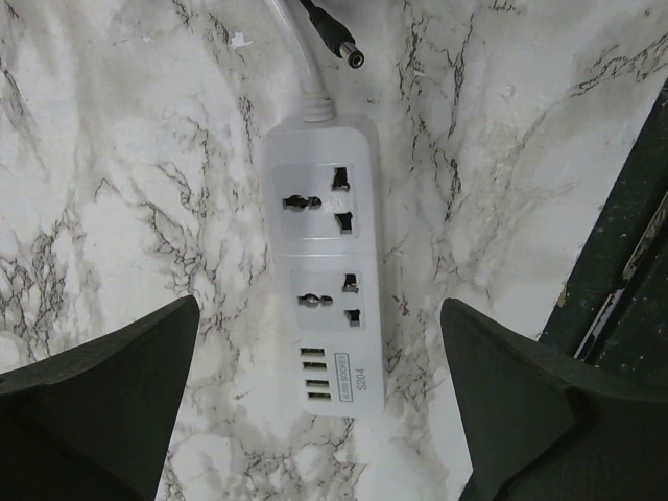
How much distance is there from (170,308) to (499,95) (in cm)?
15.4

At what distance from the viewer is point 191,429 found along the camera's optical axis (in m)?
0.308

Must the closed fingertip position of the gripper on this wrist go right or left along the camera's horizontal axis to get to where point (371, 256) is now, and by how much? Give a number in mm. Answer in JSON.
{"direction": "right", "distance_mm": 22}

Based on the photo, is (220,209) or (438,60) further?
(220,209)

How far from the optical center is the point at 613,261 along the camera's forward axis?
7.78 inches

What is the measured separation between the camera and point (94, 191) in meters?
0.227

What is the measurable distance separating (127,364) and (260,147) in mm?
101

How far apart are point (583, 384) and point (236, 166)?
0.178 m

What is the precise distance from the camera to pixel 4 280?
0.886 ft

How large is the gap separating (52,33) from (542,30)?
0.218m

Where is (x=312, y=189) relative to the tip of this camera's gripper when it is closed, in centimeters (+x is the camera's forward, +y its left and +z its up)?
(2.3, 0.4, 4.7)

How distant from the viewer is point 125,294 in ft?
0.845

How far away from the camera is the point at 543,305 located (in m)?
0.213

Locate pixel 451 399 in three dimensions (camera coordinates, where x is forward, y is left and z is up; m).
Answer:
(0.252, -0.070, -0.089)

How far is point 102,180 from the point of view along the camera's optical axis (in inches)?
8.77

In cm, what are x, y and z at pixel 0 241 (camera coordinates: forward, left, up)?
(25.5, 21.3, 0.9)

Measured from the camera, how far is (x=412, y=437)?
0.273m

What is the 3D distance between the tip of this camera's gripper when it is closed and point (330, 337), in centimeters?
6.2

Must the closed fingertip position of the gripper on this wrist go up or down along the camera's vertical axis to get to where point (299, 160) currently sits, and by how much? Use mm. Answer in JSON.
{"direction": "up", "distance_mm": 58}

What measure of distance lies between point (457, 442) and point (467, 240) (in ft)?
0.479

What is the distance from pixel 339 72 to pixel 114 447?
160 millimetres

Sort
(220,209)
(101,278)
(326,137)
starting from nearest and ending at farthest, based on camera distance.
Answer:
(326,137) < (220,209) < (101,278)

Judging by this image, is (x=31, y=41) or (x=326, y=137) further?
(x=31, y=41)

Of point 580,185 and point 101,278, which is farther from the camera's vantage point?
point 101,278

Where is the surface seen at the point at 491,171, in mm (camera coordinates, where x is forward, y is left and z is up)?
(187, -70, 38)

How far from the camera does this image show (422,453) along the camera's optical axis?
27.8 centimetres

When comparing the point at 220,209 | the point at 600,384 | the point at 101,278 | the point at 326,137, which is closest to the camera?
the point at 600,384
